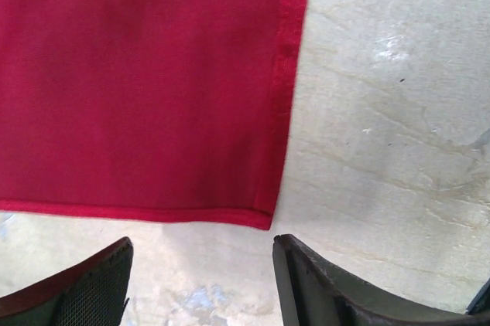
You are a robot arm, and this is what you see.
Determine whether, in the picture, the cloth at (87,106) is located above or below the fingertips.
Above

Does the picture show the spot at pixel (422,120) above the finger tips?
Yes

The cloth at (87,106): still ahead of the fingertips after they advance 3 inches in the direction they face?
No

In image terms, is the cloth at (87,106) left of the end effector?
Yes

